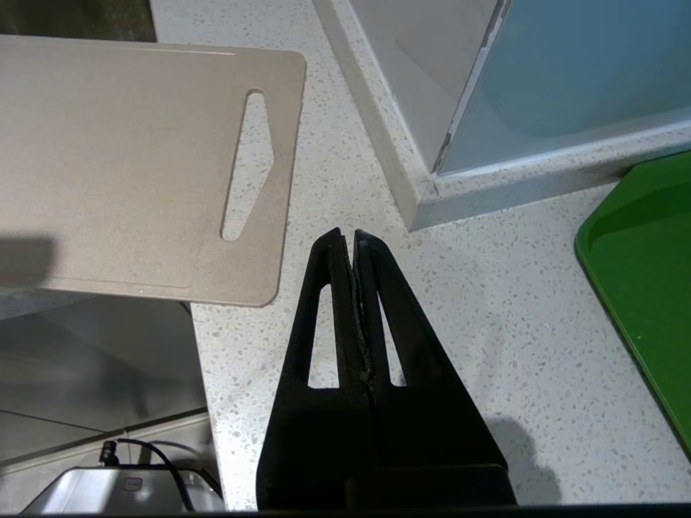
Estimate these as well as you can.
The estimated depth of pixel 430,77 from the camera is 0.36 m.
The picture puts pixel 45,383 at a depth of 0.60 m.
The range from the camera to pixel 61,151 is 0.43 m.
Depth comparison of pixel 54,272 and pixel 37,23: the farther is pixel 37,23.
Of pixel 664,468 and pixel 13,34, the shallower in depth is pixel 664,468.
